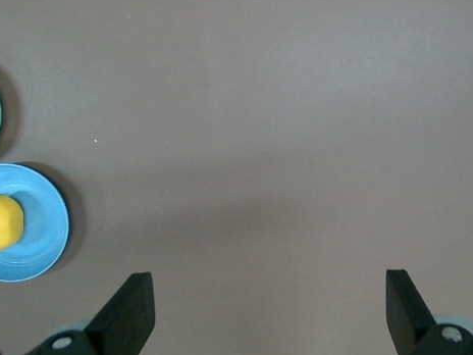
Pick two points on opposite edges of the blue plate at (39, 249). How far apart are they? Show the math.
Actual size ≈ 19.6 cm
Edge pixels: (18, 165), (18, 281)
Size in the image = 281 - 165 = 116 px
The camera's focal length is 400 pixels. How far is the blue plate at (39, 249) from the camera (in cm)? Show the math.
Distance from the camera = focal length * actual size / size in the image = 400 * 19.6 / 116 = 67.6 cm
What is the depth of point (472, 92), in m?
0.650
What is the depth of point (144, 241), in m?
0.674
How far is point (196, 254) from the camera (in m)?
0.675
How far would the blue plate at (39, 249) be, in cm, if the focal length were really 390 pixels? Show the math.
Distance from the camera = focal length * actual size / size in the image = 390 * 19.6 / 116 = 65.9 cm
